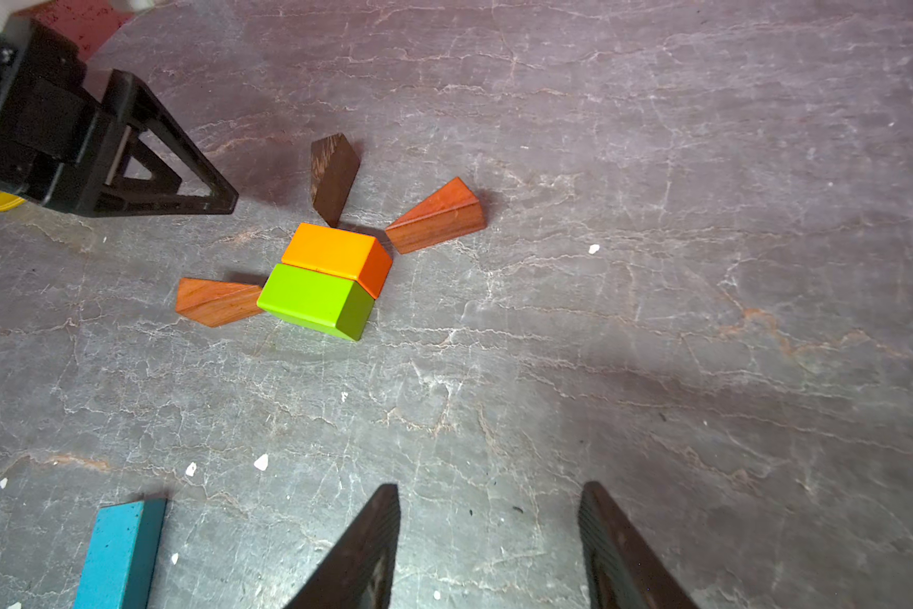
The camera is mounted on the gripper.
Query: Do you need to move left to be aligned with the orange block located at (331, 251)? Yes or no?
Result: yes
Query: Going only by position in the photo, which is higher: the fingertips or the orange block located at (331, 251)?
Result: the orange block located at (331, 251)
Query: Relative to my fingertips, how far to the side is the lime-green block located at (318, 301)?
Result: 104 millimetres left
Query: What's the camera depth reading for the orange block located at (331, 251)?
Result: 227 millimetres
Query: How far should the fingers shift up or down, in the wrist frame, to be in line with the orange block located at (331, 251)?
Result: 16 millimetres up
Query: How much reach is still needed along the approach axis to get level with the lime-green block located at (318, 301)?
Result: 131 millimetres
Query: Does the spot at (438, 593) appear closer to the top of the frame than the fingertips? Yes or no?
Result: no
